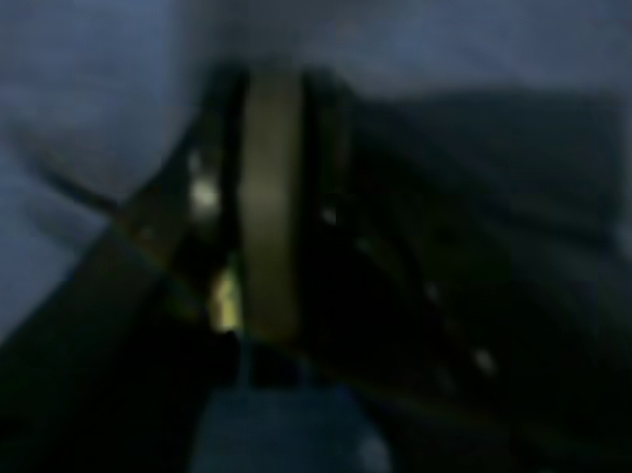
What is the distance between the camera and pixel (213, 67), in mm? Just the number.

120

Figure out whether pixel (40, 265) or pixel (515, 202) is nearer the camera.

pixel (515, 202)

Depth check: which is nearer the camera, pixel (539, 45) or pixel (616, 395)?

pixel (616, 395)

